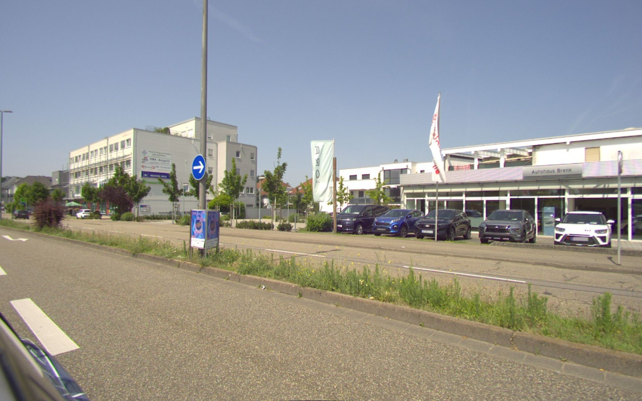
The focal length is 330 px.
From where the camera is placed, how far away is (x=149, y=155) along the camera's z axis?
55743 millimetres

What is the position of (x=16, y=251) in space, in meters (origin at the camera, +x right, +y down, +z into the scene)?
(-10.41, 1.76, 11.60)

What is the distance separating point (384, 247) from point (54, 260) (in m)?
11.2

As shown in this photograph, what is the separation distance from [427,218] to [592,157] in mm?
14911

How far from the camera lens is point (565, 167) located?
1985 centimetres

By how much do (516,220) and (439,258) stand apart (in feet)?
21.7

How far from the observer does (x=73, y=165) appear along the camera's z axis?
2967 inches

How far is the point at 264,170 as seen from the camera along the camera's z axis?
78.0 ft

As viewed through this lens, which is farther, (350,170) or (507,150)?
(350,170)

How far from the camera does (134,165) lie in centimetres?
5387

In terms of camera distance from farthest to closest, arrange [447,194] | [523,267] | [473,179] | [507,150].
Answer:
1. [447,194]
2. [507,150]
3. [473,179]
4. [523,267]

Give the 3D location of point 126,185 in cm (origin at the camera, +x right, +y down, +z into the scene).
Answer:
(-2200, -160, 3881)

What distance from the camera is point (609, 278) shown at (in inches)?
311

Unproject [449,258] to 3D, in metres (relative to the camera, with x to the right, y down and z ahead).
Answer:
(4.50, 1.94, 11.23)

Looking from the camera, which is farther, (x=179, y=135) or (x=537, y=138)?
(x=179, y=135)

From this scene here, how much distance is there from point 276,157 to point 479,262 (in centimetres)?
1623

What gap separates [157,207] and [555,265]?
57.7 meters

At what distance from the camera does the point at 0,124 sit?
30.3m

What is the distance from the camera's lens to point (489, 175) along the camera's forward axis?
74.9ft

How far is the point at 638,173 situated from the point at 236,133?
62848 mm

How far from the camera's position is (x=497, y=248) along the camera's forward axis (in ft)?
43.1

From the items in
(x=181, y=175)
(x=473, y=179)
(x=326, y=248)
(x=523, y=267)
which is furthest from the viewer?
(x=181, y=175)
